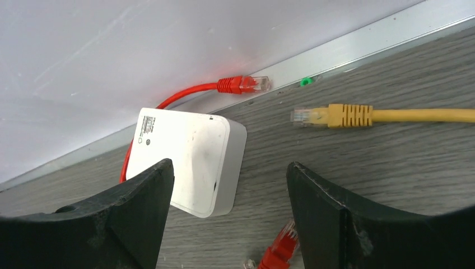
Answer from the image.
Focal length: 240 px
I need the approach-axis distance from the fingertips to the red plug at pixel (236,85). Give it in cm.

7 centimeters.

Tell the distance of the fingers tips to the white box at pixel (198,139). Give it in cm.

4 centimeters.

